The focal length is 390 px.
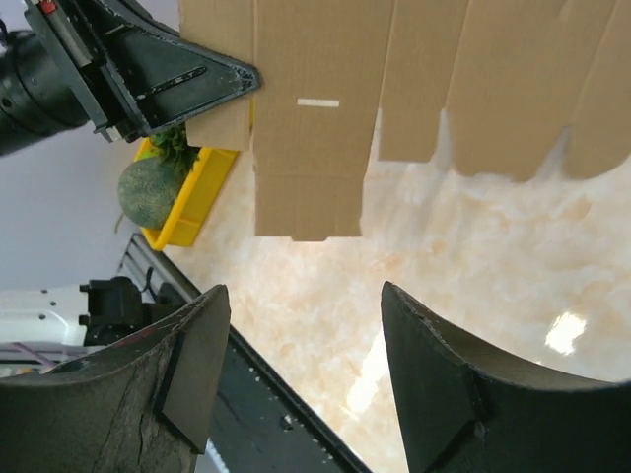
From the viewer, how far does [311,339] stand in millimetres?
430

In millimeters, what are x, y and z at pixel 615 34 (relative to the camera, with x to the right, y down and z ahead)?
(193, -132, 246)

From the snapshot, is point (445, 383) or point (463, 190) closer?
point (445, 383)

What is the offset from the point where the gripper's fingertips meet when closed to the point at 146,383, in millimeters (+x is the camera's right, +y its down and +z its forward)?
(-28, 7, -77)

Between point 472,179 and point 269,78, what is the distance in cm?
20.3

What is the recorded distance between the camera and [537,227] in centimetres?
30.3

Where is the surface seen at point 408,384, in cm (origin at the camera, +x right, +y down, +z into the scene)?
(2.6, 4.1, 10.8)

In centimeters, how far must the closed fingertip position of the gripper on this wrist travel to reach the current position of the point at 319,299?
29.1

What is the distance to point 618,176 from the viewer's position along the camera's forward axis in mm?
274

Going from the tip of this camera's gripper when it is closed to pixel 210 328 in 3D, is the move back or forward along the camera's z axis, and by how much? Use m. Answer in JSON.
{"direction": "back", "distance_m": 0.031}

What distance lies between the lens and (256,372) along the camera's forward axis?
1.553ft

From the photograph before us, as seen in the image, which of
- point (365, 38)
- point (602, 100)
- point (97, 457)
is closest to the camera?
point (97, 457)

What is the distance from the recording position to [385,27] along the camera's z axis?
0.793 feet

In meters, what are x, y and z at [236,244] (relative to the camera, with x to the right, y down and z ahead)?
(-0.116, 0.007, 0.566)

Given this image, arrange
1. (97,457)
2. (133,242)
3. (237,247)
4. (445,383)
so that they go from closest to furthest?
1. (97,457)
2. (445,383)
3. (237,247)
4. (133,242)

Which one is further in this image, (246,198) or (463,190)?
(246,198)

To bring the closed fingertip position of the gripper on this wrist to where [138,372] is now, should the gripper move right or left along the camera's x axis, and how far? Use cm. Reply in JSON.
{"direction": "left", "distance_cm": 2.9}

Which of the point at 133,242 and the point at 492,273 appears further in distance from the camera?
the point at 133,242

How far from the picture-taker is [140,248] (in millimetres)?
780

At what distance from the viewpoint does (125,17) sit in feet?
0.73

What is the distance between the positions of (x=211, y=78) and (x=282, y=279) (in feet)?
0.93

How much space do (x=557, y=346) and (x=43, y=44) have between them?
1.255 ft

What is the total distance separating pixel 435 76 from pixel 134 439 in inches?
10.42

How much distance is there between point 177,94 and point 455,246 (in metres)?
0.26

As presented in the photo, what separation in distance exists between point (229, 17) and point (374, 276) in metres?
0.26

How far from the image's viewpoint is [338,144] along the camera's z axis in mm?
276

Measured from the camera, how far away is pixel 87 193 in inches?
28.91
